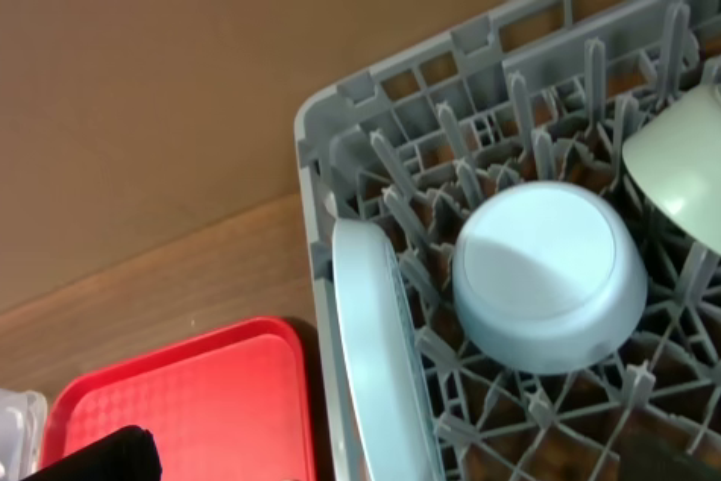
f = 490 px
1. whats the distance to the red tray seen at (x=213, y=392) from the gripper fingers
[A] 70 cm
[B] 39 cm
[B]
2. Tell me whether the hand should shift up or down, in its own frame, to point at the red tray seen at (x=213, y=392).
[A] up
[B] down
[B]
